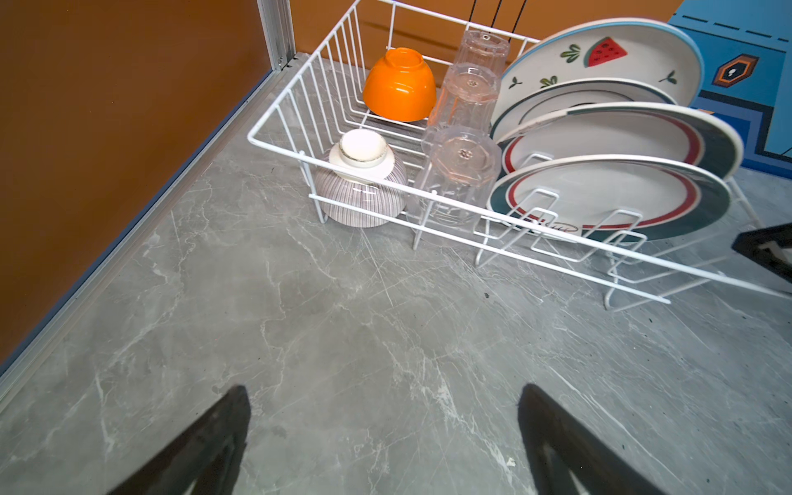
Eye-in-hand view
Going by the photo, to move the orange bowl located at column 400, row 93 to where the dish rack located at column 590, row 262 is, would you go right or left? -> right
To drag the dish rack located at column 590, row 262 across to the orange bowl located at column 400, row 93, does it go up or down in the image? -> up
